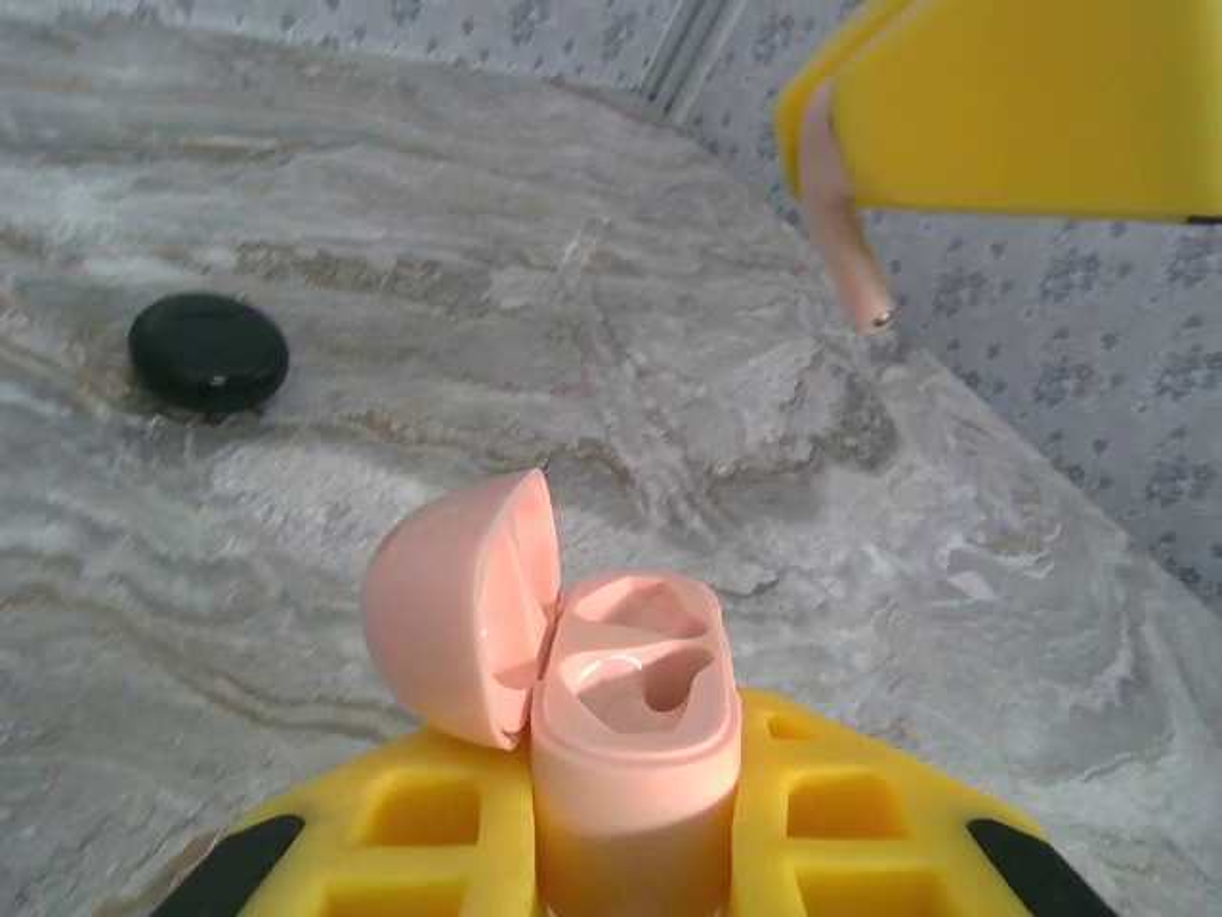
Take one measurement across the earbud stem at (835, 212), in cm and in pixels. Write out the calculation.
Actual size ≈ 3.0 cm
Edge pixels: (806, 108), (869, 330)
Size in the image = √((869 - 806)² + (330 - 108)²) = 231 px
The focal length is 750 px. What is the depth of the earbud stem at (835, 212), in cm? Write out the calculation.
Distance = focal length × actual size / size in the image = 750 × 3.0 / 231 = 9.7 cm
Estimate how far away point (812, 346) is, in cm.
51.6
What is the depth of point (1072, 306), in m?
0.60
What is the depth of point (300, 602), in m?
0.23
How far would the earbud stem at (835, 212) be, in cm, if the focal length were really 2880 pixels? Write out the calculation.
Distance = focal length × actual size / size in the image = 2880 × 3.0 / 231 = 37.4 cm
